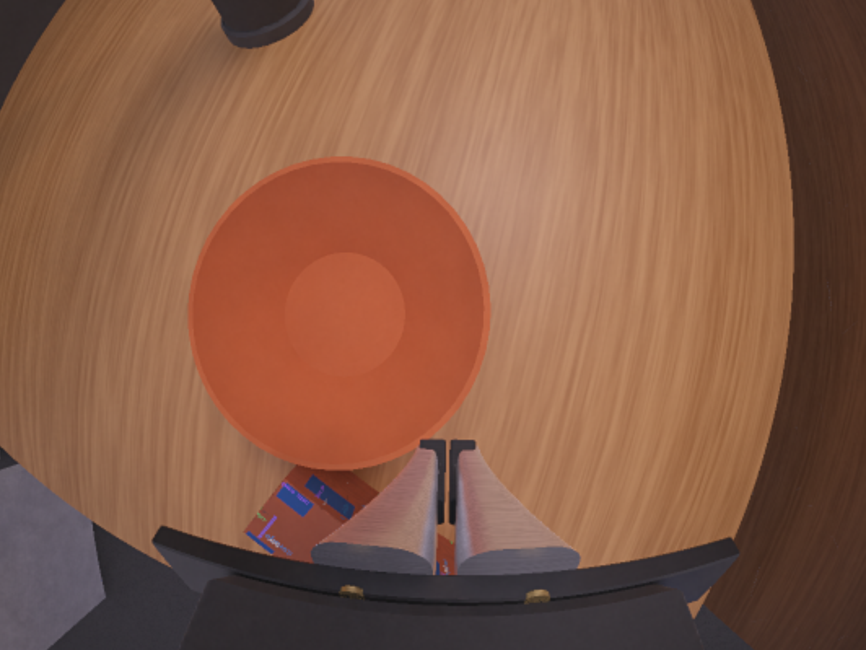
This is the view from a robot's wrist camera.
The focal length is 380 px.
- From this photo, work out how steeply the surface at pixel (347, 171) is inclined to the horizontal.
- 55 deg
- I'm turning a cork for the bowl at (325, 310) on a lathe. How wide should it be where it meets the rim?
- 17.1 centimetres
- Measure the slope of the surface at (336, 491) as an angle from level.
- 90 deg
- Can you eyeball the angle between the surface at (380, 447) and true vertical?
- 36 deg
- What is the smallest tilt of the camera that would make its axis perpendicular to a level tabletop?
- 2 deg
